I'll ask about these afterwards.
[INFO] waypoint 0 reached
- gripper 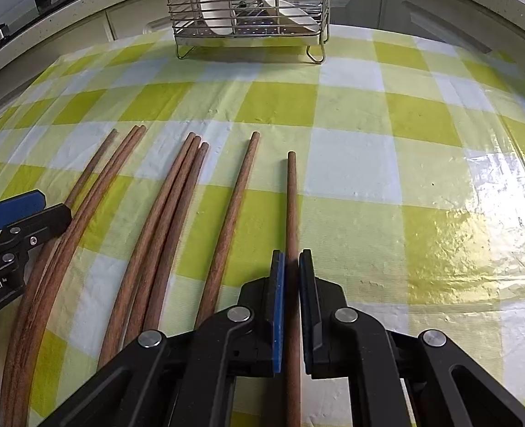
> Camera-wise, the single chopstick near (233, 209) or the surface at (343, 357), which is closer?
The surface at (343, 357).
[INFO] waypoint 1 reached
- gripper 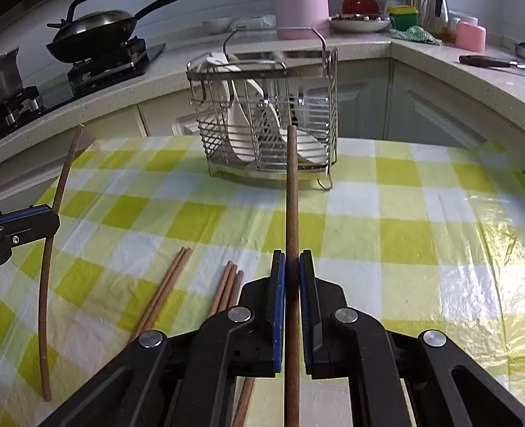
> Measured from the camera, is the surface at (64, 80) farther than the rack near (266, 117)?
Yes.
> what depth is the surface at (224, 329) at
Around 2.8 inches.
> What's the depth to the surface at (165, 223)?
Around 12.7 inches.
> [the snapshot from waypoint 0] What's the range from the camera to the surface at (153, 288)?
Around 5.1 inches.
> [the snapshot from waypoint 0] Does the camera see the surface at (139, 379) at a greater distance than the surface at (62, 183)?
No.
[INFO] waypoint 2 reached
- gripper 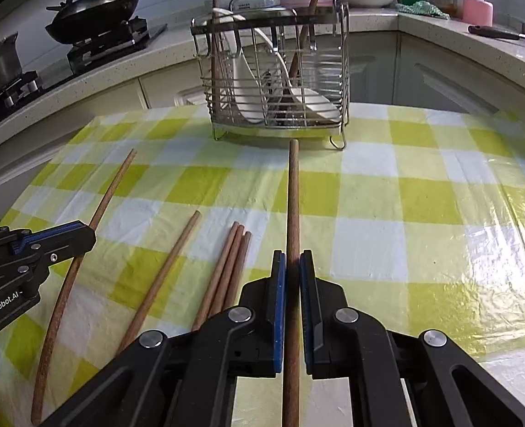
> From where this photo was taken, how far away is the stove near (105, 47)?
Around 22.9 inches.
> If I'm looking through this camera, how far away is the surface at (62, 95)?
Around 17.3 inches.
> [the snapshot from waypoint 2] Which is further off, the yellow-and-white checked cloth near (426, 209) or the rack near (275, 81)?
The rack.
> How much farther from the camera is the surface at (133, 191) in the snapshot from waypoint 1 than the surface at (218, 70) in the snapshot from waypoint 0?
5.2 inches.
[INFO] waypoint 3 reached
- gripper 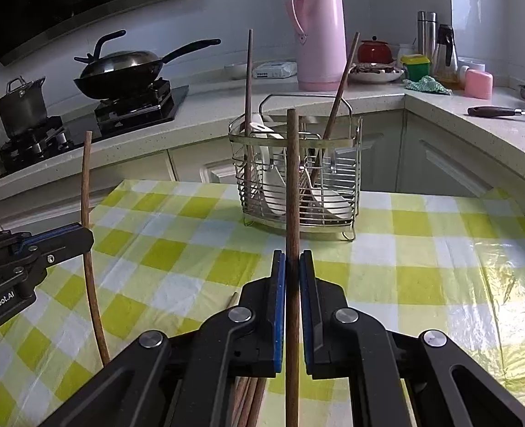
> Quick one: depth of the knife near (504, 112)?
Around 15.5 inches.
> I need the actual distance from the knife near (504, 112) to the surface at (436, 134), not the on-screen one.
Around 6.9 inches.
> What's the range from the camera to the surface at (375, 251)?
Around 13.4 inches.
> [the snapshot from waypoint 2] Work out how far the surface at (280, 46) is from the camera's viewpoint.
Around 8.9 inches.
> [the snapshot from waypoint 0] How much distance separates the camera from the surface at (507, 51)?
Around 9.8 inches.
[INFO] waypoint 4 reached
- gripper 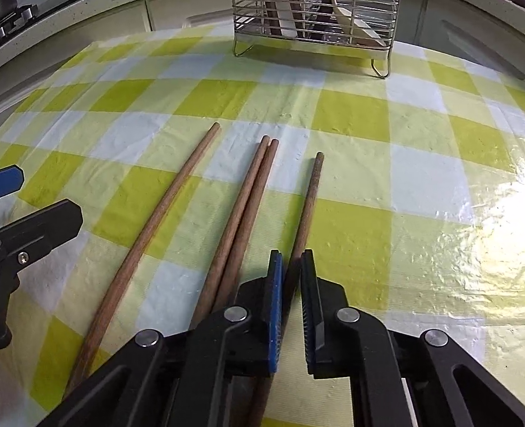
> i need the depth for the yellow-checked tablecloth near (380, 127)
Around 7.4 inches.
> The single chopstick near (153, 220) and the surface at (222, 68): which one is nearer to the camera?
The single chopstick near (153, 220).
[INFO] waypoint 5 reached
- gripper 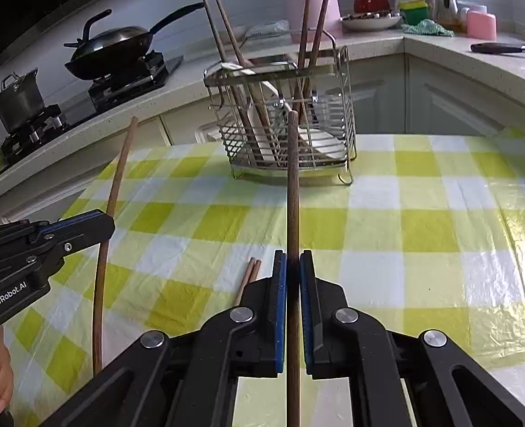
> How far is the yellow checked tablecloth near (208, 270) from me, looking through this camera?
Around 11.0 inches.
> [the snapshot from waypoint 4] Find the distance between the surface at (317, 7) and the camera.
Around 8.1 inches.
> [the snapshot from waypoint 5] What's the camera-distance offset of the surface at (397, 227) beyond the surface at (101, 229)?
Around 3.7 inches.
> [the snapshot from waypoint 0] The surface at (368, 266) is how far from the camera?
Around 5.1 inches.
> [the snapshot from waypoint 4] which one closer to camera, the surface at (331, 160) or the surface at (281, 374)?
The surface at (281, 374).
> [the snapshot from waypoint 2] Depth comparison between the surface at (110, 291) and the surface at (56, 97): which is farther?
The surface at (56, 97).
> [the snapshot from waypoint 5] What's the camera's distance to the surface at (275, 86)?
Around 10.5 inches.
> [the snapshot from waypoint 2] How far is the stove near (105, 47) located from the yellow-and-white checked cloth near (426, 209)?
Around 32.0 inches.
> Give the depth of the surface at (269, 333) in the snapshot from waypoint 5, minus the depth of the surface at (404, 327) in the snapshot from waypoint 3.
-6.7 inches.
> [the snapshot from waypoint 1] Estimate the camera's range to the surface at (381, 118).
Around 26.1 inches.
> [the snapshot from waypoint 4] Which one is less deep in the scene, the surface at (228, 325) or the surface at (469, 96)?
The surface at (228, 325).
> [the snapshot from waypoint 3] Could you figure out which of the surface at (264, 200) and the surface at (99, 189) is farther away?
The surface at (99, 189).
